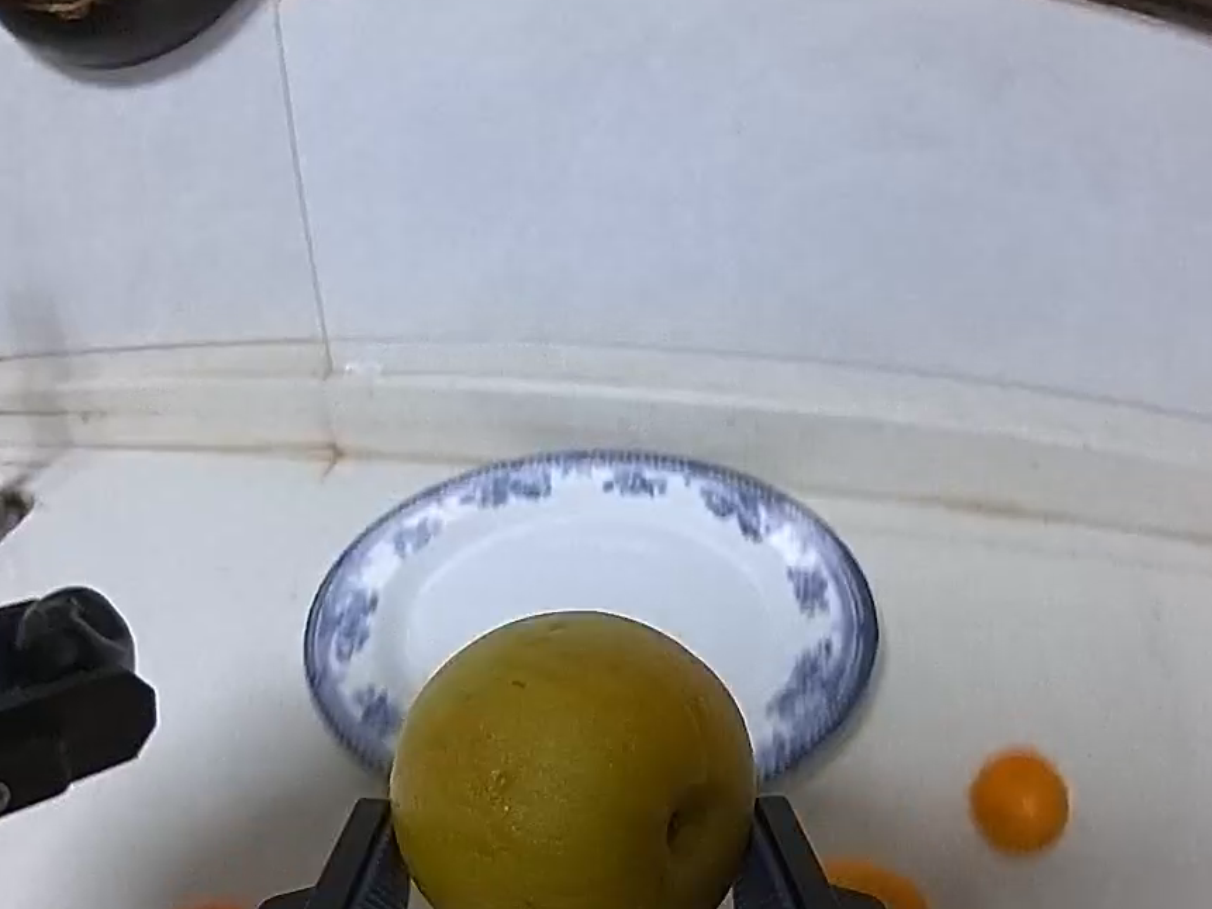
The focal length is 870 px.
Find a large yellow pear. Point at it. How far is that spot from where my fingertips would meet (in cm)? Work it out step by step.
Where the fingertips would meet: pixel (577, 823), depth ≈ 12.9 cm
Large yellow pear: pixel (576, 792), depth ≈ 9.3 cm
Ahead = object depth − fingertip depth = 9.3 − 12.9 = -3.6 cm
Right of the fingertips ≈ 0.0 cm
Down from the fingertips ≈ -1.4 cm
Total distance = √(ahead² + right² + down²) = √((-3.6)² + 0.0² + (-1.4)²) = 3.9 cm
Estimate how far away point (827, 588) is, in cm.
33.4
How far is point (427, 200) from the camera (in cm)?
37.7
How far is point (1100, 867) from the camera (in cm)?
23.6
